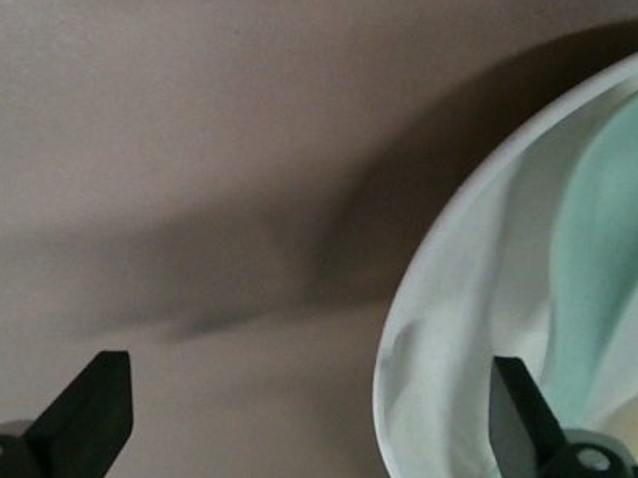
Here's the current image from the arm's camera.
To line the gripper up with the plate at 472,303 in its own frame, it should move 0.045 m right and 0.021 m up.
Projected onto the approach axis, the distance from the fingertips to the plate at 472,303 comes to 0.010 m.
